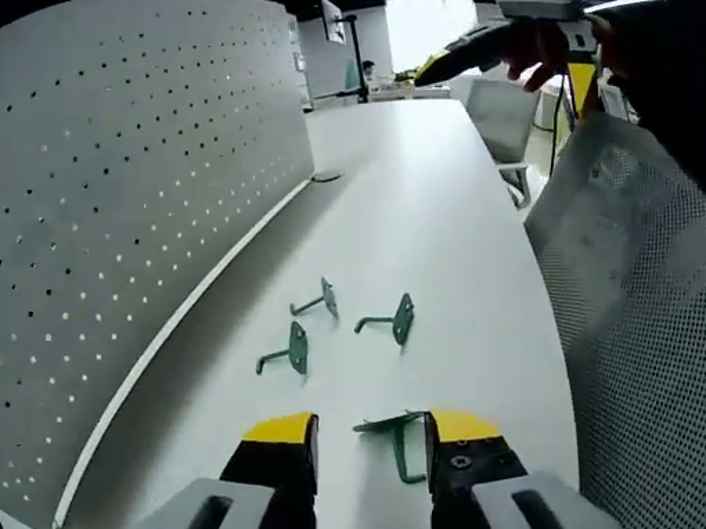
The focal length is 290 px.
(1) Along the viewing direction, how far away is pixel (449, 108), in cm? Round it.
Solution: about 122 cm
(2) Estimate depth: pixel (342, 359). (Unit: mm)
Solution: about 216 mm
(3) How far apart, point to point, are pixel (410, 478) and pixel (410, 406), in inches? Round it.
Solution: about 2 in
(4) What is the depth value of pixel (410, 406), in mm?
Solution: about 175 mm
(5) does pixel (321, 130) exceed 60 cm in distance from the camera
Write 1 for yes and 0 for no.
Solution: 1
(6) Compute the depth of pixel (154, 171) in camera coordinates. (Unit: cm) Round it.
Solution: about 24 cm
